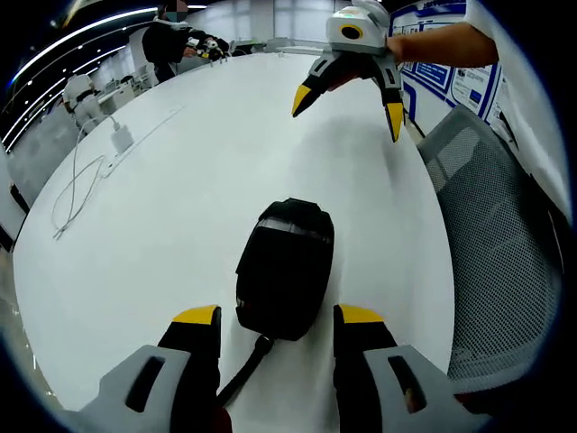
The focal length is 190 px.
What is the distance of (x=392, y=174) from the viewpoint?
24.6 cm

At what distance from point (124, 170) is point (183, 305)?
0.288 m

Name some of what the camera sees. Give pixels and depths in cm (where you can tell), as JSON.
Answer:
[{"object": "mesh chair", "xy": [491, 234]}, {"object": "tape measure", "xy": [286, 267], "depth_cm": 8.4}]

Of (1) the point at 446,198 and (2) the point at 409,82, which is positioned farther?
(2) the point at 409,82

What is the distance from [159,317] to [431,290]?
0.892 ft

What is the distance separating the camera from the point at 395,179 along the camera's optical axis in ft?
0.790

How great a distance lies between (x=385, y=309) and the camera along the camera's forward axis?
5.56 inches

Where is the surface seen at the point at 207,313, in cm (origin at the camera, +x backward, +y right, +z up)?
(-8.9, -4.1, -5.1)

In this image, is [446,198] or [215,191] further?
[446,198]

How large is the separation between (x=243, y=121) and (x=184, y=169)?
0.508 ft

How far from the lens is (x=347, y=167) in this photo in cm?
24.9

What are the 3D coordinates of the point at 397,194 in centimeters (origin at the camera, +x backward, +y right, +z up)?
(-22.3, 15.2, 3.4)

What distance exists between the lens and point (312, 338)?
130 millimetres

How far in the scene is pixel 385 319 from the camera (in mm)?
136

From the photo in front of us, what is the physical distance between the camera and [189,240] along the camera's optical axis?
0.179 m

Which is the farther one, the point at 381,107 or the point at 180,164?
the point at 381,107

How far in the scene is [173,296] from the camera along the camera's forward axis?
14.5 cm

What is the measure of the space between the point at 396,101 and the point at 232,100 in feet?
1.263
